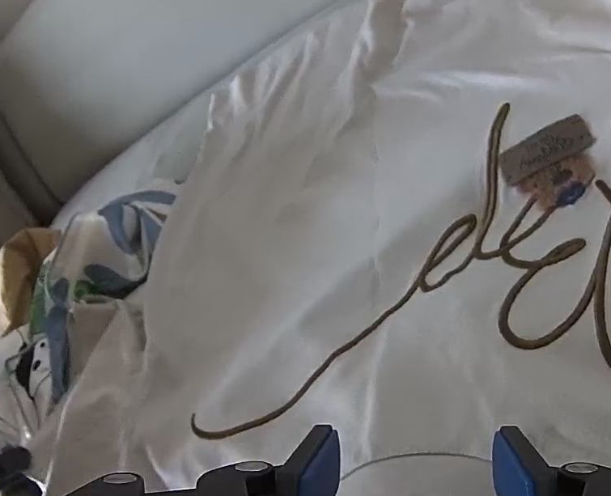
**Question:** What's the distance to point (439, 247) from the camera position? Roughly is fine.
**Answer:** 31 cm

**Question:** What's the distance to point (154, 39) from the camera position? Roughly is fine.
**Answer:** 77 cm

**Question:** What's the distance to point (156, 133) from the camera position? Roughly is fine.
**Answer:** 83 cm

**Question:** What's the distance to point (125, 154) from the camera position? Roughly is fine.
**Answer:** 88 cm

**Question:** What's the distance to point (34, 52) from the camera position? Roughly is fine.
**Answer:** 85 cm

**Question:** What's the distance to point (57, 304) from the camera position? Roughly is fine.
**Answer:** 45 cm

